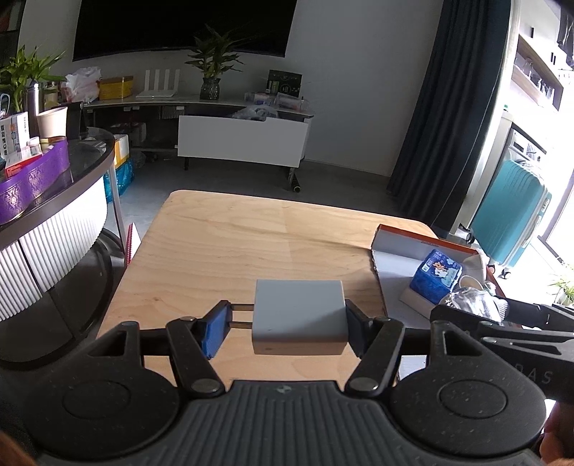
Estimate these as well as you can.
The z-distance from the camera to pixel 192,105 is 104.9 cm.
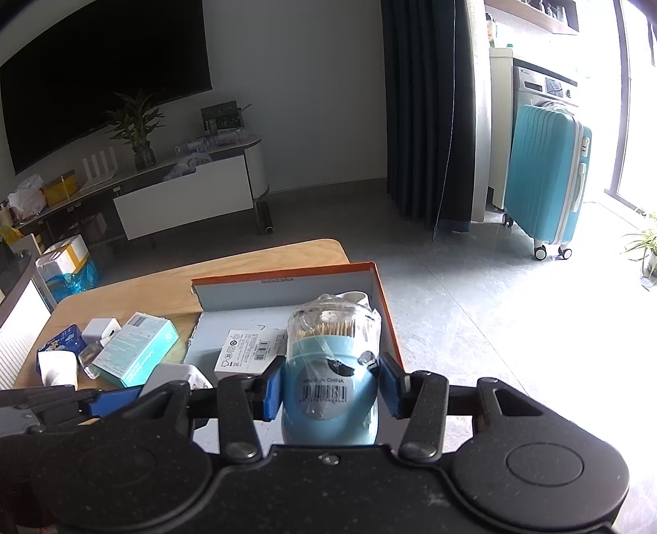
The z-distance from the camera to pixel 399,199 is 134.3 cm.
